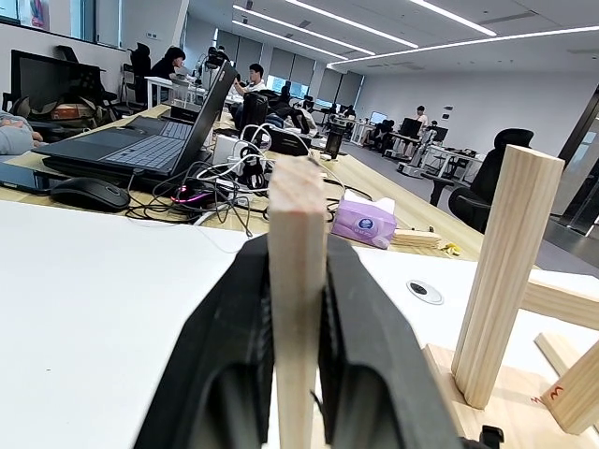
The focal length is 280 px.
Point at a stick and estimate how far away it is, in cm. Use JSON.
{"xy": [296, 210], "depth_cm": 6.1}
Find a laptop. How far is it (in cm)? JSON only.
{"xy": [148, 147], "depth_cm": 77.6}
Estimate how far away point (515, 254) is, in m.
0.207
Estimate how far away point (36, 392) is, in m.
0.208
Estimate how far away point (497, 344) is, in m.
0.228
